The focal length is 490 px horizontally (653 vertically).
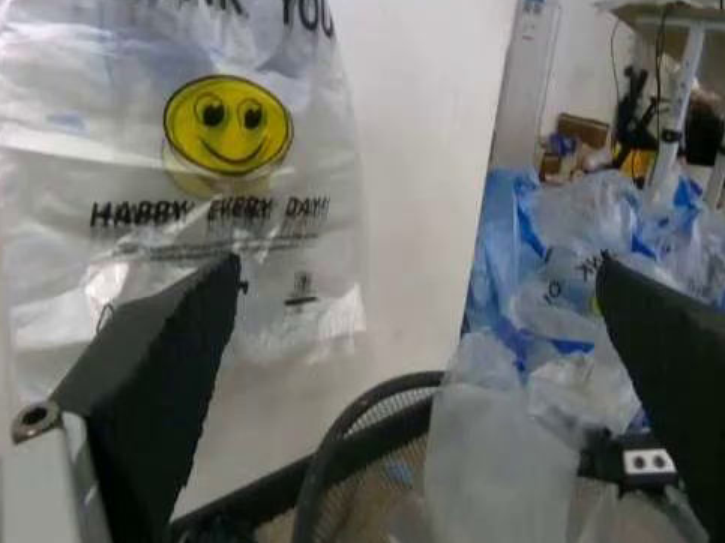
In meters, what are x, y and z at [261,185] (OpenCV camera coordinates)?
(-0.090, -0.058, 0.440)

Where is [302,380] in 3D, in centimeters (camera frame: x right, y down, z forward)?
(-7.5, 10.2, 61.2)

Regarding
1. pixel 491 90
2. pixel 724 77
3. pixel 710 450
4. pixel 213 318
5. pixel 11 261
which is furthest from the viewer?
pixel 724 77

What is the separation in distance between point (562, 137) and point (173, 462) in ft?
13.951

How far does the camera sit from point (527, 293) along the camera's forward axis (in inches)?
37.81

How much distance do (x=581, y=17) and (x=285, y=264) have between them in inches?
147.53

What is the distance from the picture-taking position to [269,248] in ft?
1.523

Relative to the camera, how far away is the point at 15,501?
2.54 inches

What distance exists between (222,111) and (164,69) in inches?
1.92

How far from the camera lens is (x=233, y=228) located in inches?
17.18

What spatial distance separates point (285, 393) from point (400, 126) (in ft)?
0.954

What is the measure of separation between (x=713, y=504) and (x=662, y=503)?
0.209m

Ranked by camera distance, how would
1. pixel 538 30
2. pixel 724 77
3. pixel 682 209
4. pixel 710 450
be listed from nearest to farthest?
pixel 710 450, pixel 682 209, pixel 724 77, pixel 538 30

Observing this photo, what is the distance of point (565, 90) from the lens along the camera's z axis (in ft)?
11.985

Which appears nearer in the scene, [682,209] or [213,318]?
[213,318]

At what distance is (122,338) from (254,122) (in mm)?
350

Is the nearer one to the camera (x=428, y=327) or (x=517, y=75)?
(x=428, y=327)

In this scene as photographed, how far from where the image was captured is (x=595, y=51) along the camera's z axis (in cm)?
374.9

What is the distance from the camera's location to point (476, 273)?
105.8cm

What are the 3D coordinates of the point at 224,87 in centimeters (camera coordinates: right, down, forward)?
(-11.2, -11.2, 40.1)

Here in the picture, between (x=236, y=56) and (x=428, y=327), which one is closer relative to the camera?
(x=236, y=56)

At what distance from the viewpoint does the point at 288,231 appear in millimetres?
475

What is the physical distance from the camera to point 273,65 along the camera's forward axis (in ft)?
1.408
